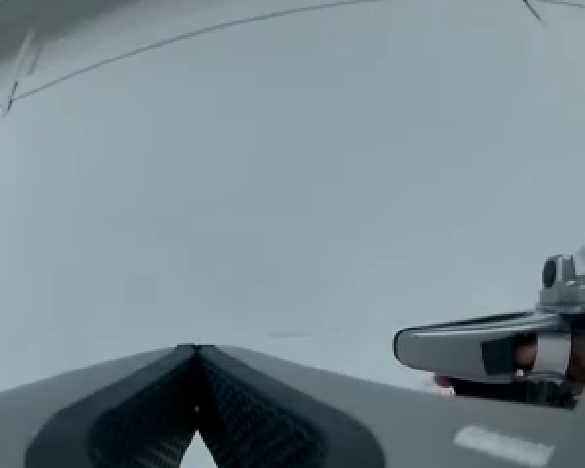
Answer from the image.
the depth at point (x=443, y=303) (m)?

approximately 0.698 m

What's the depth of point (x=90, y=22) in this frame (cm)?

approximately 105.6 cm

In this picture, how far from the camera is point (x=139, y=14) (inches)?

approximately 41.5 in

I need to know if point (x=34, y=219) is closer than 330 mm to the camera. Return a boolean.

false

